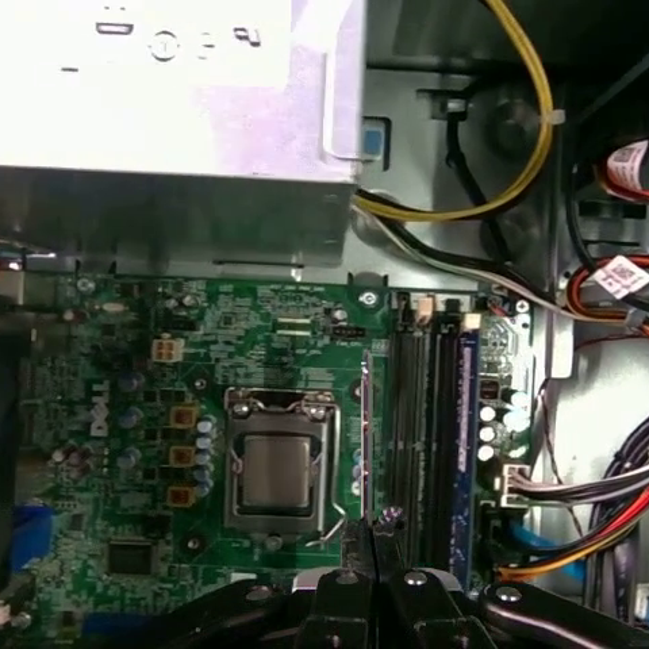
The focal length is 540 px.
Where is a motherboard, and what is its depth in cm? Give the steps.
Position in the image: (208, 418)
Edge pixels: (32, 460), (475, 475)
Apparent size = √((475 − 32)² + (475 − 460)²) = 443 px
Physical size ≈ 19.9 cm
Distance = focal length × physical size / apparent size = 540 × 19.9 / 443 = 24.3 cm
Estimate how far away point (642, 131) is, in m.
0.191
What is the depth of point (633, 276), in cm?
17.6
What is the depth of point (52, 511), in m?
0.248
